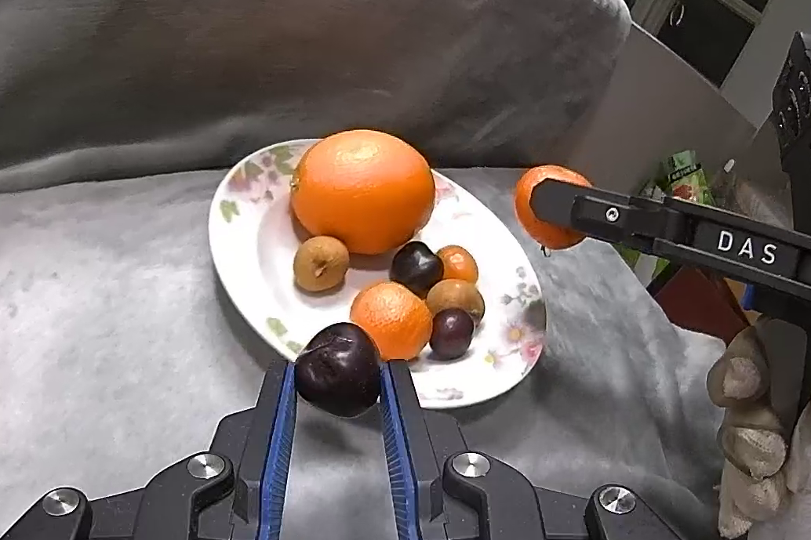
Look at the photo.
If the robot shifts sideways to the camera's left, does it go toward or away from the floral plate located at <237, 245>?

toward

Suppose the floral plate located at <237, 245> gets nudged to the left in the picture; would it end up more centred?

no

